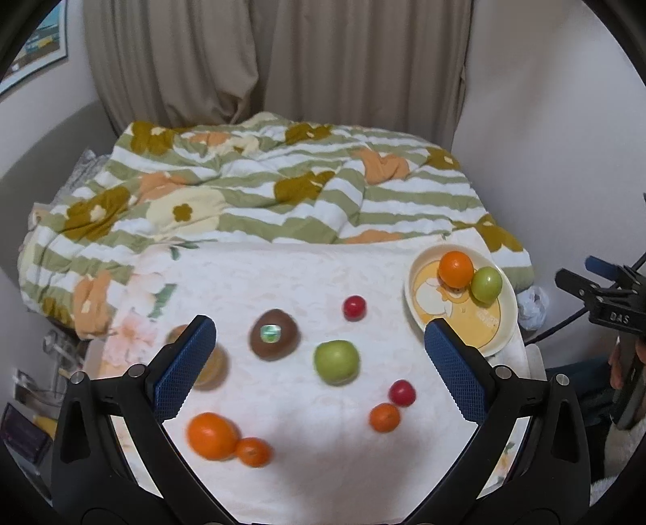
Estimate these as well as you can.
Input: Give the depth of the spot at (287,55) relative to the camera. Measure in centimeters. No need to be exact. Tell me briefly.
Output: The spot at (287,55) sits 97 cm from the camera.
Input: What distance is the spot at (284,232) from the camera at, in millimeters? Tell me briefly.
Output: From the viewpoint of this photo, the spot at (284,232) is 601 mm away.
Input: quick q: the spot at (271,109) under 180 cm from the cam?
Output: yep
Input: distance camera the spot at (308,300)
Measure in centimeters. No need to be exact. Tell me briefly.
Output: From where the picture was taken, the spot at (308,300) is about 34 cm away.
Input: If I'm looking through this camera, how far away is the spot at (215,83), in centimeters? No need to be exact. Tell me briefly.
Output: From the viewpoint of this photo, the spot at (215,83) is 97 cm away.
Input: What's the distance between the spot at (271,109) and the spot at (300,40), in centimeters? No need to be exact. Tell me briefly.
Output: Going straight from the spot at (271,109) to the spot at (300,40) covers 44 cm.
